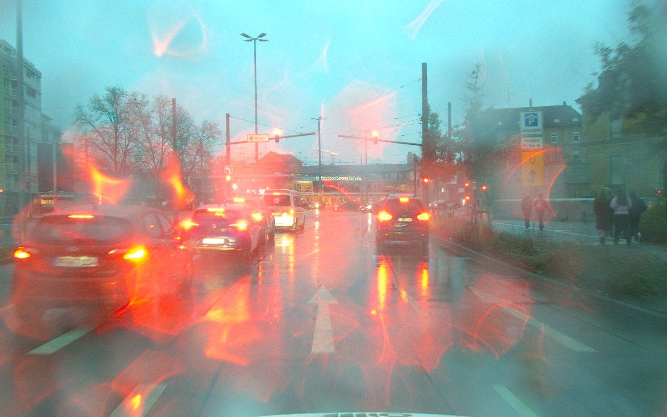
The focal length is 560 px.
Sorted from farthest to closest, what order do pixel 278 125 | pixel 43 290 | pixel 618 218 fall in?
pixel 278 125 → pixel 618 218 → pixel 43 290

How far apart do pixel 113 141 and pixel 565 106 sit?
11232 mm

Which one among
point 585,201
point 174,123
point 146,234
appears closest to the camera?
point 146,234

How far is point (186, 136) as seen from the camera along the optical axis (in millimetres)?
37986

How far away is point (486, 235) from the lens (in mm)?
14639

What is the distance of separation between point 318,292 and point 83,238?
13.9ft

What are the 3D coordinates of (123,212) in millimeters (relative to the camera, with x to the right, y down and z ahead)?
(-2747, 87, 7137)

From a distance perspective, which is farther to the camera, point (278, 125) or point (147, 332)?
point (278, 125)

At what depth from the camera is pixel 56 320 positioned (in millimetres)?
6295

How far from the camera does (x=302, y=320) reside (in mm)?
7428

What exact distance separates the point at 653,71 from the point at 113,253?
794 cm

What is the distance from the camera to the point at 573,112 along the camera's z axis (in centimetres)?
1406

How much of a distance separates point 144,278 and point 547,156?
35.9ft

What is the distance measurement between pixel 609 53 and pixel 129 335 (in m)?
7.86

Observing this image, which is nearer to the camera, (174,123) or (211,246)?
(211,246)

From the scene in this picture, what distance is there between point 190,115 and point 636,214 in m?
28.6

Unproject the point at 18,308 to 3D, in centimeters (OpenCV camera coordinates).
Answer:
(-368, 114, 646)

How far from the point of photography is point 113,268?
6703 mm

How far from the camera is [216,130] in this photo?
1515 inches

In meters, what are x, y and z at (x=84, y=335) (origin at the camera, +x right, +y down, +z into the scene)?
(-2.98, 1.45, 6.57)

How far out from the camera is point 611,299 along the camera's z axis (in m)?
8.79

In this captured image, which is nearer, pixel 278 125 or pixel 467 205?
pixel 467 205

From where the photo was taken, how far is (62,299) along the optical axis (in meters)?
6.50
